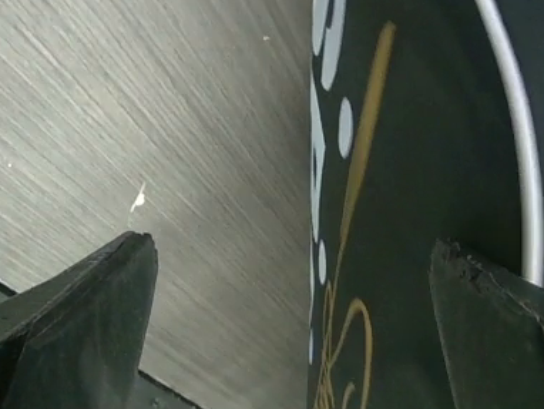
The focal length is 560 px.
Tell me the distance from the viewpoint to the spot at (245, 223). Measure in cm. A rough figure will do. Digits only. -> 40
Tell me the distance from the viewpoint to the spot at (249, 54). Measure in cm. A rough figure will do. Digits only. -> 31
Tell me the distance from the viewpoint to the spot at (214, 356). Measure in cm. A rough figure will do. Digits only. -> 49
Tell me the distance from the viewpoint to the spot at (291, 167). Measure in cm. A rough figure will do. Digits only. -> 38
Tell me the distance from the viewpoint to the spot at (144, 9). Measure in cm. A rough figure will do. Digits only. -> 27
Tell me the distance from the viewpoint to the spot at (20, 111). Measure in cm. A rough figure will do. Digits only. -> 29
